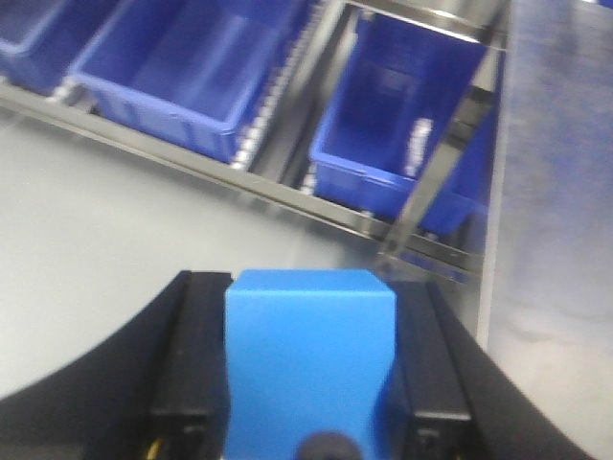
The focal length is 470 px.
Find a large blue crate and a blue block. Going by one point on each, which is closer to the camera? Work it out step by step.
Large blue crate: at (407, 74), depth ≈ 110.6 cm
Blue block: at (309, 333), depth ≈ 9.4 cm
Comparison: 9.4 < 110.6
Closer: blue block
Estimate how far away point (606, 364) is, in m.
0.30
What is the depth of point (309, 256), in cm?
109.1
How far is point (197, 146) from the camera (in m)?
0.94
